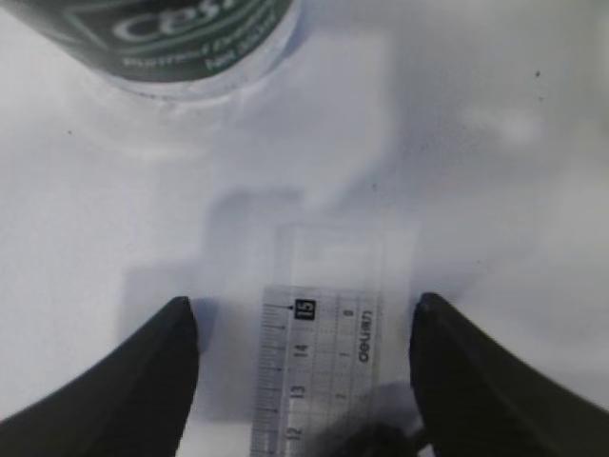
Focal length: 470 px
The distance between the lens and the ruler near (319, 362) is 13 centimetres.
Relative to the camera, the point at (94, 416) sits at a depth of 7 centimetres.
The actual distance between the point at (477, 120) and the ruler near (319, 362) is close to 8 centimetres.
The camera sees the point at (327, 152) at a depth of 13 centimetres.
